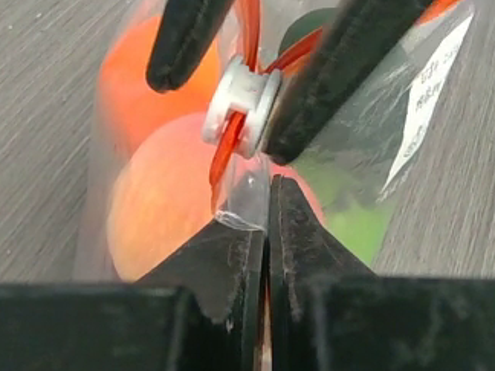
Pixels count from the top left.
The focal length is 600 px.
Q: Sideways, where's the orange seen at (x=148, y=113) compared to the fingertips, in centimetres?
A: Something like 4.7 centimetres to the left.
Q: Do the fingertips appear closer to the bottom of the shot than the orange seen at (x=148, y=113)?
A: Yes.
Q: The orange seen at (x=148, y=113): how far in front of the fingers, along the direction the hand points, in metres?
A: Looks like 0.069 metres.
